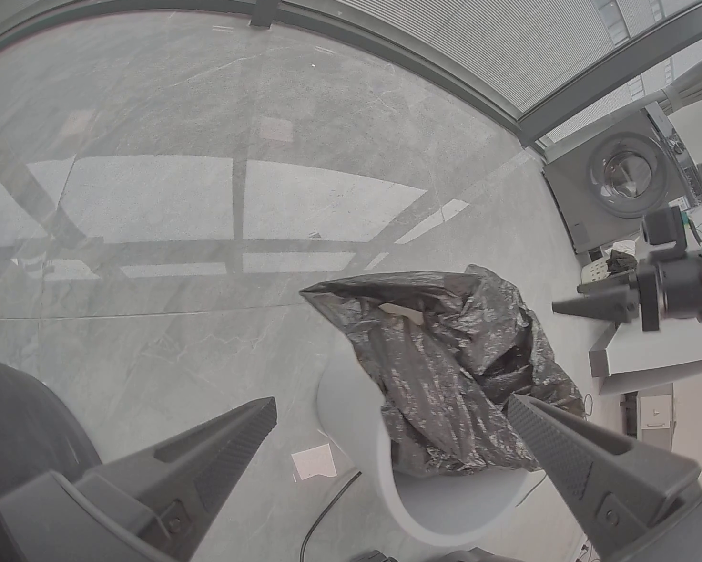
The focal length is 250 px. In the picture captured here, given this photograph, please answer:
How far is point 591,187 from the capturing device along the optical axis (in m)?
0.906

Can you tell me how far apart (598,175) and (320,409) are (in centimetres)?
164.2

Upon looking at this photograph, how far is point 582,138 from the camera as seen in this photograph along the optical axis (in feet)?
3.189

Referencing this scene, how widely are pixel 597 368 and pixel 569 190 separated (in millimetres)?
999

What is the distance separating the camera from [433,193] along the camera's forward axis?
61.0 centimetres

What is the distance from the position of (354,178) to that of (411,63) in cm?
73.5

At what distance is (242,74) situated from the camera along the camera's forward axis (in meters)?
0.462

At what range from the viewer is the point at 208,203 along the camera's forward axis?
370 millimetres

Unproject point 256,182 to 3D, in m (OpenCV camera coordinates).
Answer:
(-0.172, -0.172, 0.415)

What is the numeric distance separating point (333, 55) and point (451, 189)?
581mm

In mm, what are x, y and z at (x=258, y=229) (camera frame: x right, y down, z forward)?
(-153, -83, 396)

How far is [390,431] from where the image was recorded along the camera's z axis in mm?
143

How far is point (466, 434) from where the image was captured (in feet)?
0.471

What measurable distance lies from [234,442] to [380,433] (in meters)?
0.104

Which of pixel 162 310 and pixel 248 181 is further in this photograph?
pixel 248 181

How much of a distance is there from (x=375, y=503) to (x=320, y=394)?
22.7 centimetres

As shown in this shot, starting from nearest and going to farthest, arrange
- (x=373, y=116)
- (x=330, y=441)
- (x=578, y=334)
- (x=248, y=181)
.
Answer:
(x=330, y=441) → (x=248, y=181) → (x=373, y=116) → (x=578, y=334)

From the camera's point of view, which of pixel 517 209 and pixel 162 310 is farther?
pixel 517 209

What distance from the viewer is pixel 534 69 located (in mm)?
776

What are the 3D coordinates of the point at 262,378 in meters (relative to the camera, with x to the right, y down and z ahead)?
(-0.129, 0.138, 0.340)

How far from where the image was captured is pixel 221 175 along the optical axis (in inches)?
15.38

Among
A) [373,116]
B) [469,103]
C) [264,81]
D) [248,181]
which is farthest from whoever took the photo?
[469,103]
